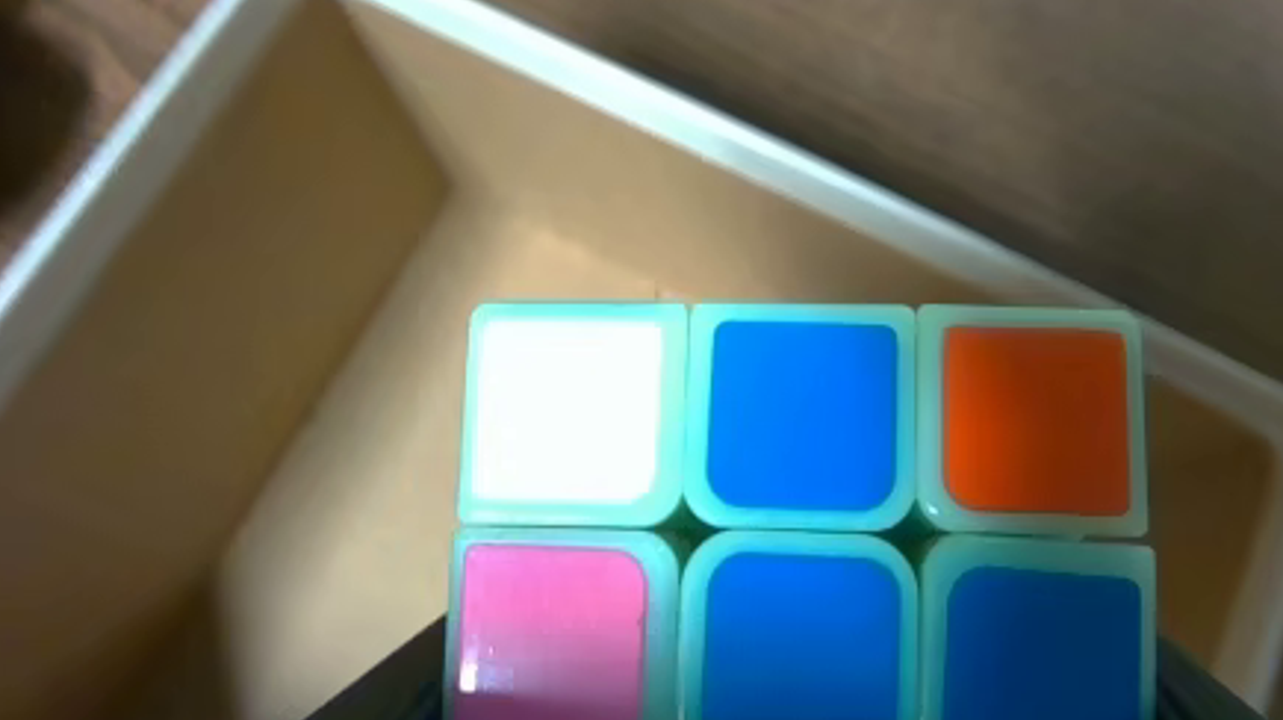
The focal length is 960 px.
The cube located at (1027, 426) — how wide is it in reality? I need it in millimetres.
18
How much distance separates the camera from the cube located at (1027, 426)? I need it in millimetres.
75
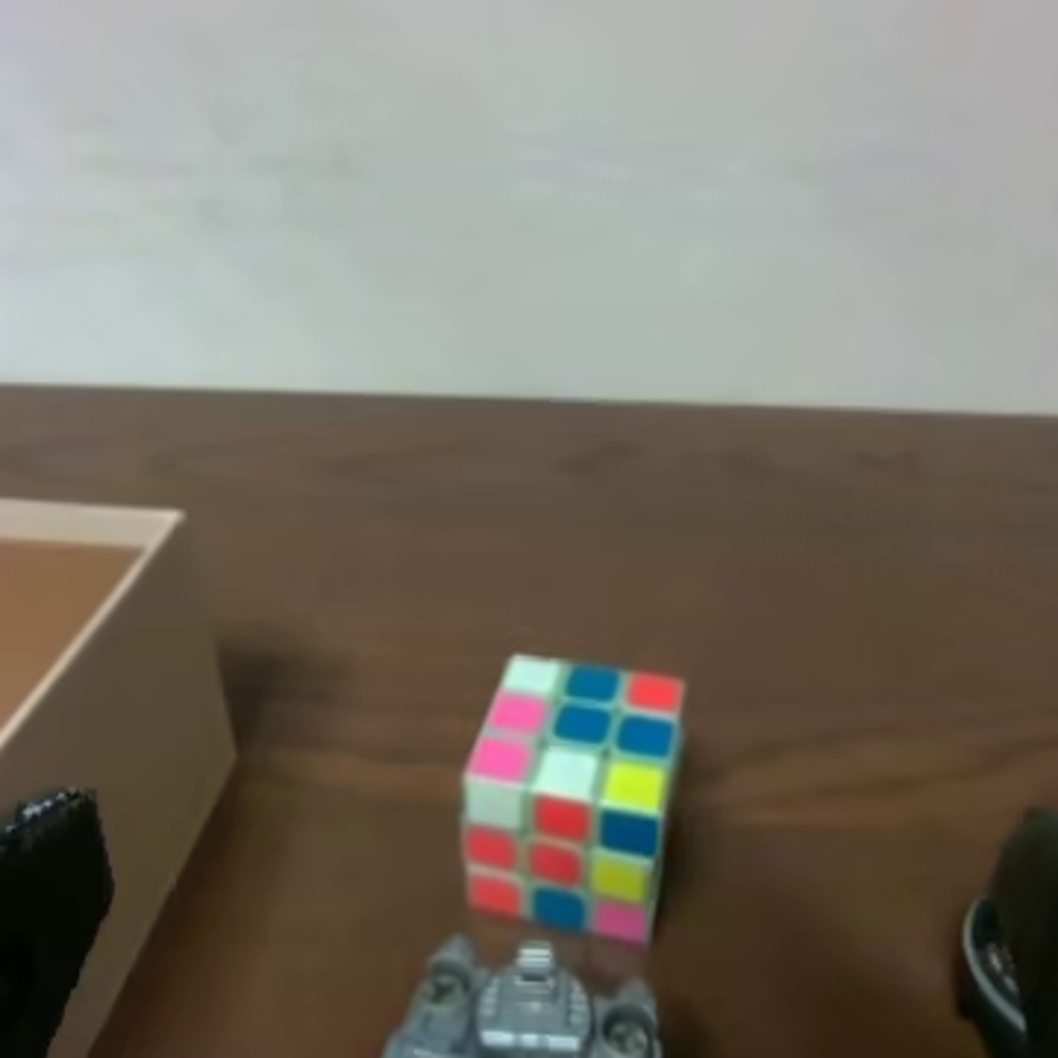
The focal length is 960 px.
The colour cube located at (571, 765) — how wide is it in reality? I need it in millimetres.
54
How much distance separates the camera from the colour cube located at (571, 765)? I need it in millimetres.
262
